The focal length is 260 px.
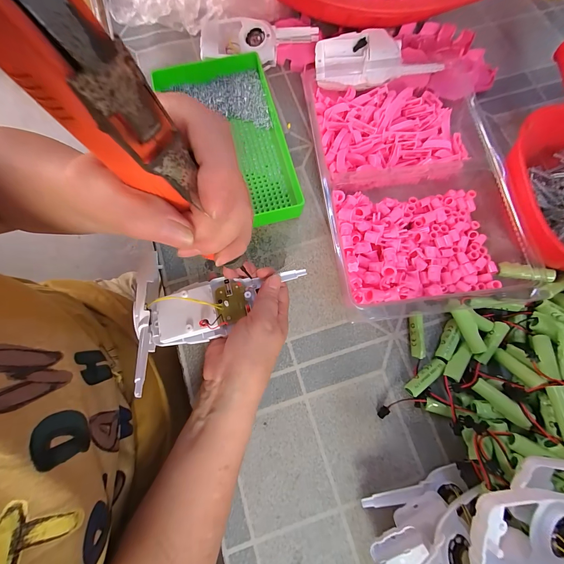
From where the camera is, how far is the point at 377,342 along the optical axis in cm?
30.3

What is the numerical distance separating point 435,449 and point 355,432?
3.31 inches

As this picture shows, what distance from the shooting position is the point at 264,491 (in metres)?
0.265

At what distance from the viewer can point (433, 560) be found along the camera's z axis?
194 millimetres

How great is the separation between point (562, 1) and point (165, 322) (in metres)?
0.796

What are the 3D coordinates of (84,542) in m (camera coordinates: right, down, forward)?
(-0.127, 0.167, 0.170)

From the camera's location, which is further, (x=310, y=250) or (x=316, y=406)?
(x=310, y=250)

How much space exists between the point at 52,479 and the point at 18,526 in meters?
0.023

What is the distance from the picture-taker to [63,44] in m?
0.069

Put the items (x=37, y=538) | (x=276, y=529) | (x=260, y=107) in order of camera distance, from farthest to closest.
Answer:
(x=260, y=107), (x=276, y=529), (x=37, y=538)

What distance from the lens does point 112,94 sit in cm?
7.9

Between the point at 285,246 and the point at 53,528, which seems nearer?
the point at 53,528

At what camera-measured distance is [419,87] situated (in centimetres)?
37.2

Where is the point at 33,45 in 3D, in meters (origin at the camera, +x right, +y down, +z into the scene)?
(-0.064, -0.061, 0.068)

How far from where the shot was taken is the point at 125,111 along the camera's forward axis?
8.4 centimetres

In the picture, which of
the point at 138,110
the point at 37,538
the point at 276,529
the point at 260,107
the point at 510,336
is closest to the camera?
the point at 138,110

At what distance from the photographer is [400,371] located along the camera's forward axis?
0.295 meters

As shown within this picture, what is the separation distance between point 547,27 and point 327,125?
444mm

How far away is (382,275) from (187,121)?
236 millimetres

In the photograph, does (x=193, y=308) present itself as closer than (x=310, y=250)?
Yes

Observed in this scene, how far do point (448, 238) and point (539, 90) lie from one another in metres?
0.310

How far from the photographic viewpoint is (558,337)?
26.7 cm

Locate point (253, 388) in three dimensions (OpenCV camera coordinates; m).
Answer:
(-0.025, 0.093, 0.231)
